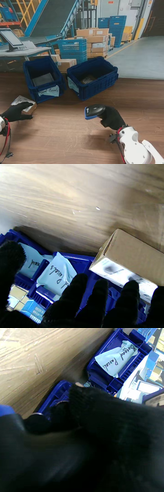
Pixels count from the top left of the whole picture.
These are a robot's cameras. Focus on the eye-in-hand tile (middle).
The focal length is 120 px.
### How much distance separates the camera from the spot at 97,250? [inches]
9.6 in from the camera.

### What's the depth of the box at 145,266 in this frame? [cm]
The box at 145,266 sits about 12.8 cm away.

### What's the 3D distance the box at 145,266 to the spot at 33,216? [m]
Just about 0.223 m.

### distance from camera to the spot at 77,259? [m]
0.282 m.

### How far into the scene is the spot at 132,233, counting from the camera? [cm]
It's 14.8 cm away.

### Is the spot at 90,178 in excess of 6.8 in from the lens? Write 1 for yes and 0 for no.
0

